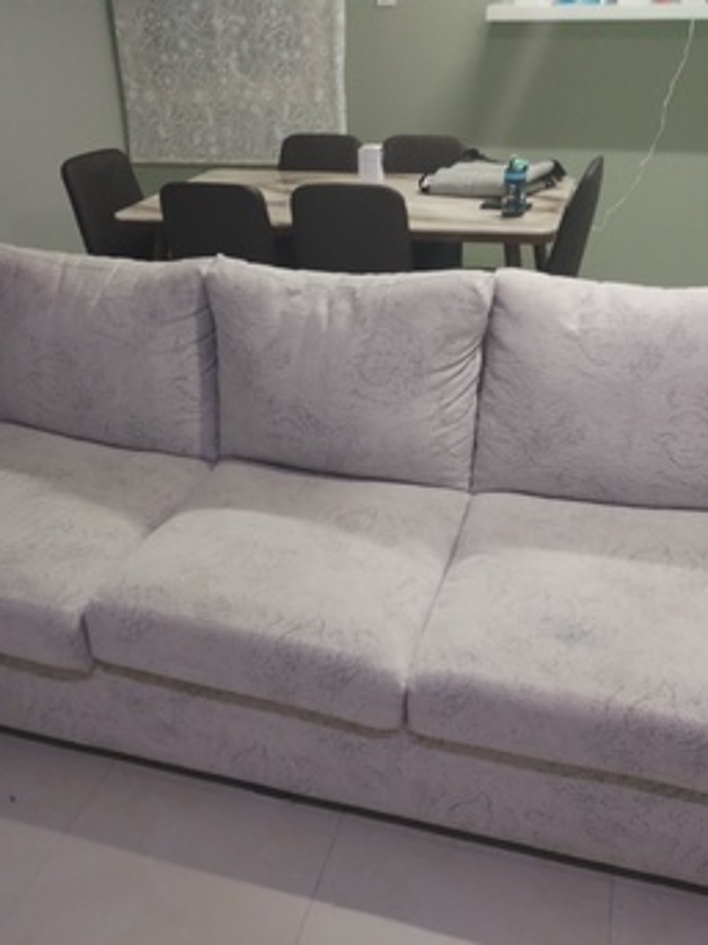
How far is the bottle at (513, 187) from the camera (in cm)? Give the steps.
Edges: (515, 157), (515, 217)
True size ≈ 24.2 cm
Apparent size = 217 - 157 = 60 px
Focal length ≈ 950 px
Depth = focal length · true size / apparent size = 950 · 24.2 / 60 = 383.2 cm
